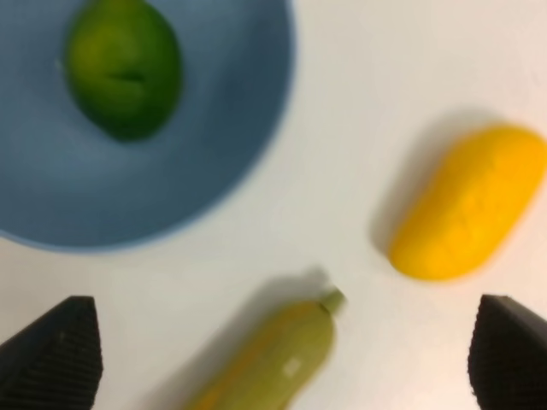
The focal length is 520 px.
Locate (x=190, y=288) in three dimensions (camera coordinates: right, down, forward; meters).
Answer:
(-0.056, 0.055, 0.344)

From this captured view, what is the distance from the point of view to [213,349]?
13.47 inches

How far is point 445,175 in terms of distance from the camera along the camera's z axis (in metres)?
0.316

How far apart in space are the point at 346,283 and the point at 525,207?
0.385ft

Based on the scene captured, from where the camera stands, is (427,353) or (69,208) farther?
(427,353)

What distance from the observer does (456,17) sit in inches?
14.13

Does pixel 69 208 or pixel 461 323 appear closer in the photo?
pixel 69 208

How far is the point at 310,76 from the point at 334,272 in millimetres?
134

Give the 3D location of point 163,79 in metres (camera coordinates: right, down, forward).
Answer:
(-0.061, -0.069, 0.284)

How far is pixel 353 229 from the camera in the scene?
348 mm

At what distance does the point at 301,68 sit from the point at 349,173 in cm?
7.8

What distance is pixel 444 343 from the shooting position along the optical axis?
0.345m

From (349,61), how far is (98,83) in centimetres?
16.9

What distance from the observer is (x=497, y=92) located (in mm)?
356

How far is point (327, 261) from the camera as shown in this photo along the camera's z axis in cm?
34.7

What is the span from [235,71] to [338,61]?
0.080 metres

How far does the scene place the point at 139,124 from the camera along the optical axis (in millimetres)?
297

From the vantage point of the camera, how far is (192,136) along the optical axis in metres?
0.324

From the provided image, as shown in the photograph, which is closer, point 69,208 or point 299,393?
point 69,208

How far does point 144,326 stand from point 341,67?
8.56 inches

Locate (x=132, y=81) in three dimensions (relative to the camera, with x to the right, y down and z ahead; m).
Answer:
(-0.074, -0.065, 0.273)
